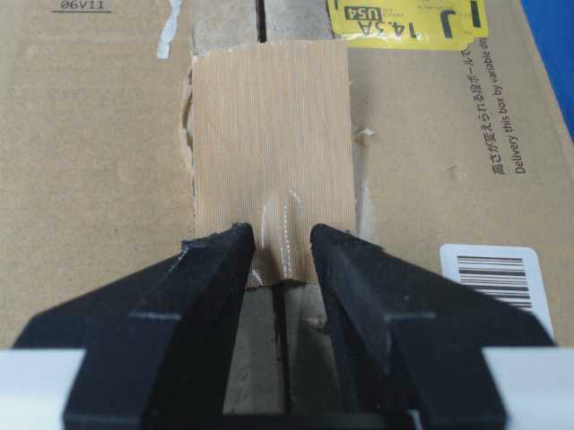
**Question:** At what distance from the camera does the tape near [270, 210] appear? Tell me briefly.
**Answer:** Roughly 6.8 in.

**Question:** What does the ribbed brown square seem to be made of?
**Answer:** It seems to be made of corrugated cardboard.

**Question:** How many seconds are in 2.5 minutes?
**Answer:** There are 150 seconds in 2.5 minutes.

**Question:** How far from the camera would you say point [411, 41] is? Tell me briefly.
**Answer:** Roughly 8.5 in from the viewpoint.

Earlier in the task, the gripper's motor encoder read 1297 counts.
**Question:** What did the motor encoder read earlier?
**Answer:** It read 1297 counts.

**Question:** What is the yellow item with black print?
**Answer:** A label

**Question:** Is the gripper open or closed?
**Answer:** Open

